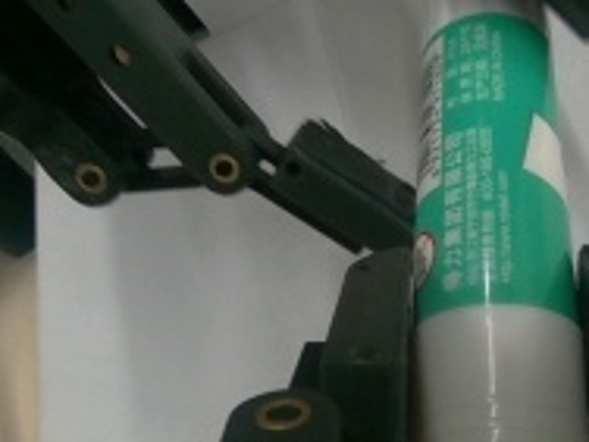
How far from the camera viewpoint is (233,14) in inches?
9.03

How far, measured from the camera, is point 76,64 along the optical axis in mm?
132

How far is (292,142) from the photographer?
0.122 metres

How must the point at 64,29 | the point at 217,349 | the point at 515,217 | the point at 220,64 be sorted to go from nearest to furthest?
the point at 515,217, the point at 64,29, the point at 217,349, the point at 220,64

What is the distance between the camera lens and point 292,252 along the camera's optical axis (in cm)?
18.2

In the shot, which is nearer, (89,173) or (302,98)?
(89,173)

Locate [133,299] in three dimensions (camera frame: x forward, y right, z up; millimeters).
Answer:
(202, -44, -22)

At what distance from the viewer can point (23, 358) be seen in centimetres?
32.4

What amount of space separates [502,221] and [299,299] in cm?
10.0

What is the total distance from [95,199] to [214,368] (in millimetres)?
67

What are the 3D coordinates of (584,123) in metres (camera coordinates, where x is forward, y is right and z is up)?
(0.155, 0.069, 0.024)

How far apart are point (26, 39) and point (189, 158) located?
34 millimetres

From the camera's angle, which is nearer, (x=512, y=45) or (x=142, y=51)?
(x=512, y=45)

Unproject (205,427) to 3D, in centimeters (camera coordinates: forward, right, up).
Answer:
(17.5, -2.2, -5.2)

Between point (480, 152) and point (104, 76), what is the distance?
64mm

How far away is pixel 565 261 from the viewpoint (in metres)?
0.081

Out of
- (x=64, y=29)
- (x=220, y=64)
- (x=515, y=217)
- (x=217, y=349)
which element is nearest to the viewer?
(x=515, y=217)

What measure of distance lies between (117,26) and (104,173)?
0.026 meters

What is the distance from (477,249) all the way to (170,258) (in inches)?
5.29

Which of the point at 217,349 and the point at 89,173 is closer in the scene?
the point at 89,173

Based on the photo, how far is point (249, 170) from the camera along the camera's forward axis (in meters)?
0.121

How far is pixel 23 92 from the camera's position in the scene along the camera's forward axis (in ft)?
0.402

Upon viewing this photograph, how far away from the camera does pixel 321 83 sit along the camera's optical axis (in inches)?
7.88
